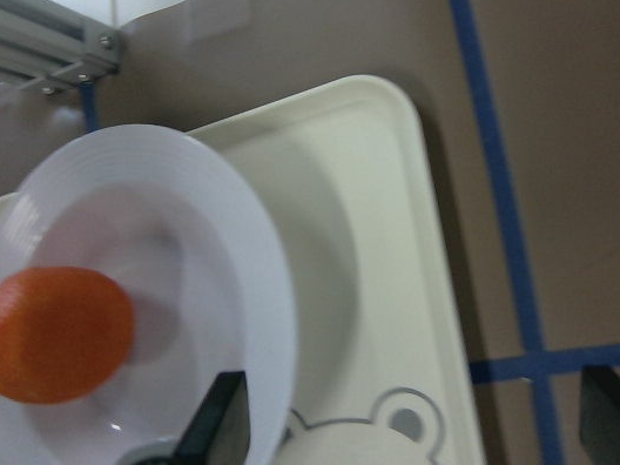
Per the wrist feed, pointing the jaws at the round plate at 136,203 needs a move up.
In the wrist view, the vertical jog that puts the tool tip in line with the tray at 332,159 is 6 centimeters up.
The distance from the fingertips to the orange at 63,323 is 20 centimeters.
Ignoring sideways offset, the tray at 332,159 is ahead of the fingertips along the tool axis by 13 centimeters.
